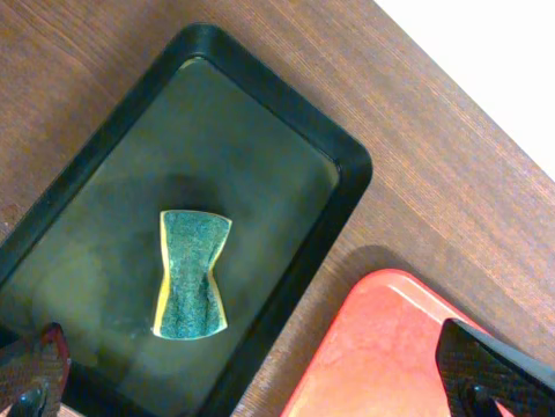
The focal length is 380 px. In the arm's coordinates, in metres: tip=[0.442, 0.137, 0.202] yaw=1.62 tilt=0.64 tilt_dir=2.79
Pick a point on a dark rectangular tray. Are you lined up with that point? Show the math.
Dark rectangular tray: pixel (214, 144)
Going straight down, the gripper lands at: (182, 286)
Gap right in the picture ≈ 0.025 m
Gap up in the picture ≈ 0.116 m
Picture right, in the arm's axes = (cos(yaw), sin(yaw)) = (cos(1.62), sin(1.62)) = (-0.049, 0.999)
Picture up, in the arm's axes = (-sin(yaw), cos(yaw)) = (-0.999, -0.049)
Move = gap right × picture right + gap up × picture up = 0.025 × (-0.049, 0.999) + 0.116 × (-0.999, -0.049) = (-0.117, 0.019) m
Target = tip + move = (0.442, 0.137) + (-0.117, 0.019) = (0.325, 0.156) m
Distance to move = √((-0.117)² + 0.019²) = 0.119 m
Lined up (within 0.02 m)? 0.119 ≥ 0.02, so no
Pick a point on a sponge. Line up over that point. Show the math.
Sponge: pixel (189, 317)
Going straight down, the gripper lands at: (182, 286)
Gap right in the picture ≈ 0.005 m
Gap up in the picture ≈ -0.021 m
Picture right, in the arm's axes = (cos(yaw), sin(yaw)) = (cos(1.62), sin(1.62)) = (-0.049, 0.999)
Picture up, in the arm's axes = (-sin(yaw), cos(yaw)) = (-0.999, -0.049)
Move = gap right × picture right + gap up × picture up = 0.005 × (-0.049, 0.999) + (-0.021) × (-0.999, -0.049) = (0.021, 0.006) m
Target = tip + move = (0.442, 0.137) + (0.021, 0.006) = (0.463, 0.143) m
Distance to move = √(0.021² + 0.006²) = 0.022 m
Lined up before the move (within 0.02 m)? 0.022 ≥ 0.02, so no
